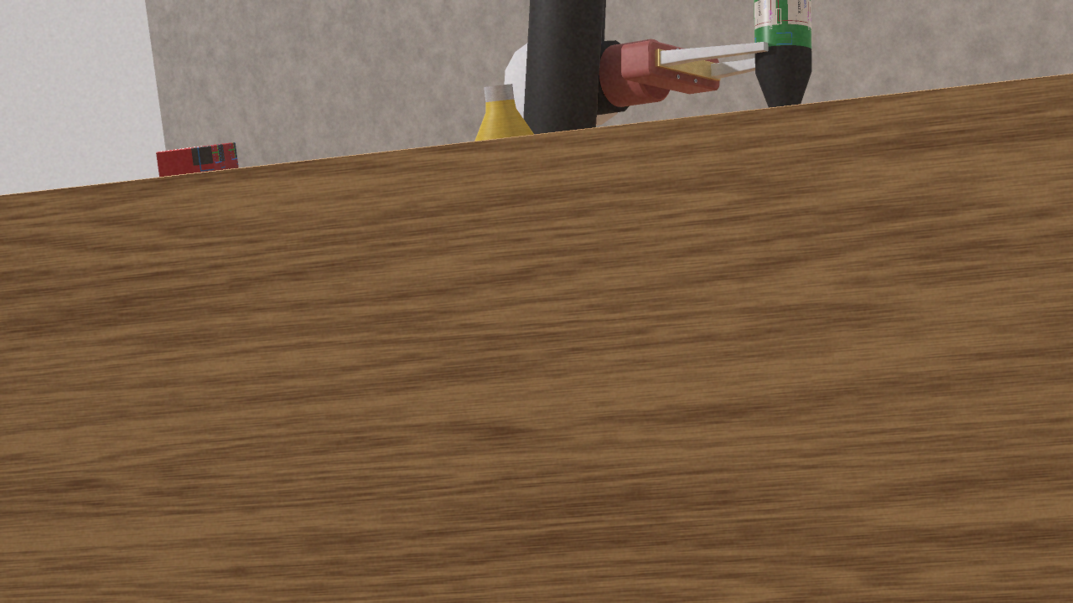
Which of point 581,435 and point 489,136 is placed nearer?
point 581,435

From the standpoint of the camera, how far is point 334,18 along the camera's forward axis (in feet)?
21.009

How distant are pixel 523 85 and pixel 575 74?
3.63 inches

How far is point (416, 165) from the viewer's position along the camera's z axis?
1.307 m

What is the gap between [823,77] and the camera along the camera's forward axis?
5.056 metres

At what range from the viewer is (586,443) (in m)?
1.305

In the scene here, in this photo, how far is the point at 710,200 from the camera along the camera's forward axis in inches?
49.71

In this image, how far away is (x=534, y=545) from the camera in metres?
1.324

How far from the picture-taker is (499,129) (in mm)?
1918

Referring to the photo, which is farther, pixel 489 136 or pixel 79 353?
pixel 489 136

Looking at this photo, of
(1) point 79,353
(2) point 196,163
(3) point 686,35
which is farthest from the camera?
(3) point 686,35

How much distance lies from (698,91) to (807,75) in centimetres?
18.0

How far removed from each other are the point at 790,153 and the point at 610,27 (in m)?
4.365

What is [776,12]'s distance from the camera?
6.386 ft

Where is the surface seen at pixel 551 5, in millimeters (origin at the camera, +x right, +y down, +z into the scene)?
(16, -325, 2031)

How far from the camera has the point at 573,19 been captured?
2.031 metres

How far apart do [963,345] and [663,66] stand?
833 millimetres

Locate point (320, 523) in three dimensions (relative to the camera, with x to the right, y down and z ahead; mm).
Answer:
(-158, 163, 1359)

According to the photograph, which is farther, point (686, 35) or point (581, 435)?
point (686, 35)

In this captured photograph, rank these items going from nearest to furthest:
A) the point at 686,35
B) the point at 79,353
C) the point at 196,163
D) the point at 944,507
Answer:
1. the point at 944,507
2. the point at 79,353
3. the point at 196,163
4. the point at 686,35

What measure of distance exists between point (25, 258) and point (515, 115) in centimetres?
67.3

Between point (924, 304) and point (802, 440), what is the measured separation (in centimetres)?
12.5

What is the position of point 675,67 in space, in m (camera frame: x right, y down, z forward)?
(0.152, -0.256, 2.024)
